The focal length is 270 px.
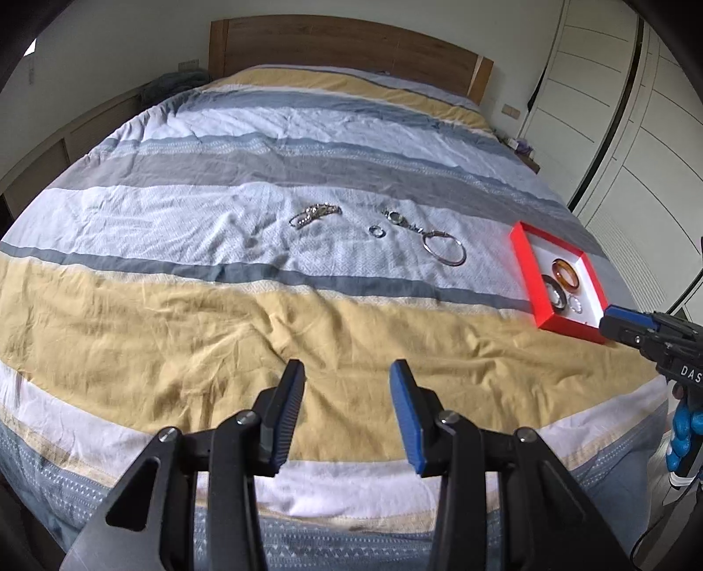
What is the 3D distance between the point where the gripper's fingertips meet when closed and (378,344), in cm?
12.2

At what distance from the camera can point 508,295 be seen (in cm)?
33.3

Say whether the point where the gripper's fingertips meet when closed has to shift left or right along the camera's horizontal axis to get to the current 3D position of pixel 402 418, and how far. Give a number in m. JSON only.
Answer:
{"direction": "right", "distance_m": 0.020}

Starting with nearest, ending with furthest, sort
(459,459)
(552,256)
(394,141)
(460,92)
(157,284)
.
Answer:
(459,459), (157,284), (552,256), (394,141), (460,92)

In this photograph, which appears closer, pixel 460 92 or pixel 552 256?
pixel 552 256

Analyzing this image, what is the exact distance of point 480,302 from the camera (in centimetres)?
31.3

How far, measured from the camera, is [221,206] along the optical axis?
0.336 meters

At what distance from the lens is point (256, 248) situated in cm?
29.9

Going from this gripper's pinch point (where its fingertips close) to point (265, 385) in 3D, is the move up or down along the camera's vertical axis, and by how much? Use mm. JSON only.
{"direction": "down", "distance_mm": 39}

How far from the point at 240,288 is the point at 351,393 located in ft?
0.501

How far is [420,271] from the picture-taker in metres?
0.325

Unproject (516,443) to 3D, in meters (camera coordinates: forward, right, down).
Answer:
(0.061, 0.051, 0.044)

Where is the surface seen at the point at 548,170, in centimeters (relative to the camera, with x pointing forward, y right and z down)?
(134.4, 140.5, -87.5)

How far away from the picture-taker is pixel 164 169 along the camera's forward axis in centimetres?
39.5

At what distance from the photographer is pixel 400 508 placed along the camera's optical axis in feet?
0.507

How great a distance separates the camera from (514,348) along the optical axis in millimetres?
275

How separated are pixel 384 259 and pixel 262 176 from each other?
0.845 feet

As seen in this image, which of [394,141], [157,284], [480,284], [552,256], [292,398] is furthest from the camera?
[394,141]

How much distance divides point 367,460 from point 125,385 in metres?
0.224

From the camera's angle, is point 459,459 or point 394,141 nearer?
point 459,459

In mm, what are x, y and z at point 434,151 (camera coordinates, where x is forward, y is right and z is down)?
(658, 244, -408)

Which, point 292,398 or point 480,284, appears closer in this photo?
point 292,398

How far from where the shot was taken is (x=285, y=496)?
155 mm

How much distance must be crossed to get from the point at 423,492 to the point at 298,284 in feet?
0.759

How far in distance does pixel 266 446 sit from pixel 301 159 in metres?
0.513

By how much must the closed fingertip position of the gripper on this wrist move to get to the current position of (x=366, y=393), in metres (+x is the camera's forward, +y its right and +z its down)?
(0.085, 0.015, 0.047)

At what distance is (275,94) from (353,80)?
0.445m
